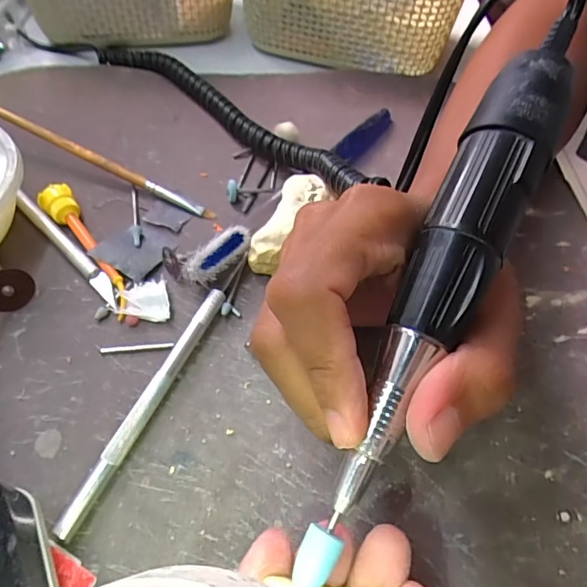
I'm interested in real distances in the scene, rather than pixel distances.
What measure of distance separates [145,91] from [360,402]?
0.964 feet

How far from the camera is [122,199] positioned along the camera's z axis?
0.275 meters

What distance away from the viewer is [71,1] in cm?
33.8

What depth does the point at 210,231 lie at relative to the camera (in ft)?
0.878

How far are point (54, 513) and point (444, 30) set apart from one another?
0.361m

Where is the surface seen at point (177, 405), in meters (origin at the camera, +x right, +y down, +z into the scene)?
(-0.050, 0.047, 0.209)

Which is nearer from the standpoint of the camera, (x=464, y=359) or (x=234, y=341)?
(x=464, y=359)

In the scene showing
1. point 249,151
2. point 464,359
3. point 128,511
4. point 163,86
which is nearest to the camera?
point 464,359

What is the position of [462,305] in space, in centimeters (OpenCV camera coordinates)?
(4.8, 0.3, 14.5)

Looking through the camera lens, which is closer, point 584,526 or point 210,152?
point 584,526

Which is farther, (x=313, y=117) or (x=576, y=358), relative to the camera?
(x=313, y=117)

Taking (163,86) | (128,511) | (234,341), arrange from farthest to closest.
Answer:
(163,86)
(234,341)
(128,511)

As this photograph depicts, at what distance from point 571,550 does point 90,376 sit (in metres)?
0.199

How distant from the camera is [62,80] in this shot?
0.340 meters

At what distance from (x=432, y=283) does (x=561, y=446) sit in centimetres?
11.7

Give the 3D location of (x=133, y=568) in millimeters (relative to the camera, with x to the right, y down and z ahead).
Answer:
(-56, 96, 175)

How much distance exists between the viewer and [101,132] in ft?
1.026

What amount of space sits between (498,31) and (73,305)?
0.311m

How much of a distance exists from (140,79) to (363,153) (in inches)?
6.86

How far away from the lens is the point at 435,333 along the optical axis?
0.465 ft

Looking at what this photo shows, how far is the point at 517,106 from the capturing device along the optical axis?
15.5 centimetres

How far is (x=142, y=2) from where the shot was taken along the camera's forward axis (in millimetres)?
344

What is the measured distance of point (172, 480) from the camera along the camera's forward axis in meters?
0.192
